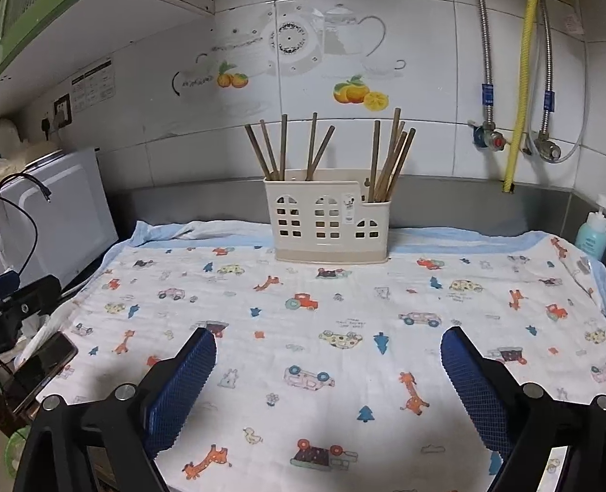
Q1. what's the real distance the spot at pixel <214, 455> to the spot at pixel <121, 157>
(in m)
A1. 0.678 m

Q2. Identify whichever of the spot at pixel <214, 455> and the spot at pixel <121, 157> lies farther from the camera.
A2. The spot at pixel <121, 157>

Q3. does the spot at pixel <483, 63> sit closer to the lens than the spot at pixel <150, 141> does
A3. Yes

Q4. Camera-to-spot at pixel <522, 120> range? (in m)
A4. 0.410 m

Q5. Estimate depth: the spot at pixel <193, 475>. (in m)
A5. 0.197 m

